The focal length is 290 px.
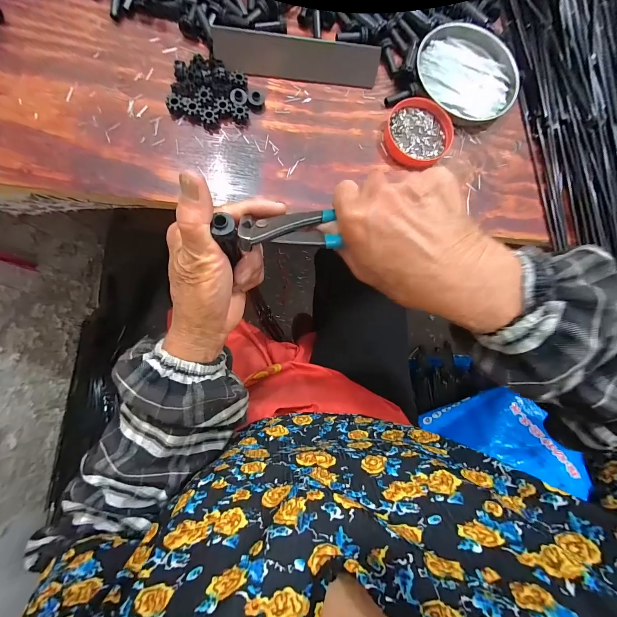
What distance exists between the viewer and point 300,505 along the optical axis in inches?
6.95

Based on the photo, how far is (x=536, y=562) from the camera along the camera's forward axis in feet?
0.482

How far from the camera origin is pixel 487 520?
0.169 meters

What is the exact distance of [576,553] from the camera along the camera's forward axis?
156 millimetres

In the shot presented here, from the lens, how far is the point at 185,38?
336 mm

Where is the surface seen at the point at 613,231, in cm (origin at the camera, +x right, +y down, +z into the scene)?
(37.0, -9.4, 35.0)

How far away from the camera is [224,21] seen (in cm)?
32.7

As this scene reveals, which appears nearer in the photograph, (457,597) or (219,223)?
(457,597)

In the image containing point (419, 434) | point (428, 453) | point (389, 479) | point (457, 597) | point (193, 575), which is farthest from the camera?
point (419, 434)

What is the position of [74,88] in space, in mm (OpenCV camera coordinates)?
(-252, -237, 311)

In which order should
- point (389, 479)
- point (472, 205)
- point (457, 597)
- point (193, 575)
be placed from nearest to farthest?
point (457, 597) → point (193, 575) → point (389, 479) → point (472, 205)

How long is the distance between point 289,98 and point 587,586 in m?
0.457

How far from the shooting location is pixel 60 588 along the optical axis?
17.9cm

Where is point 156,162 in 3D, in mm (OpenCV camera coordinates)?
(-165, -158, 312)

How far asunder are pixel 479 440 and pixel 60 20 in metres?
1.078

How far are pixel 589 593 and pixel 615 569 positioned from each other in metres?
0.029

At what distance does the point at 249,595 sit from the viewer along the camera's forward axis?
13.9 cm

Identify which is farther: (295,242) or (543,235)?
(543,235)

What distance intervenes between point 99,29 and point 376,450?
529 mm

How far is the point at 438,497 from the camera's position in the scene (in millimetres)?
187

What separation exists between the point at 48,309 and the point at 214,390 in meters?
0.860

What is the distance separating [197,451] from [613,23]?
0.691m

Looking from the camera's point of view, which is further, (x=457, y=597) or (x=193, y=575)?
(x=193, y=575)
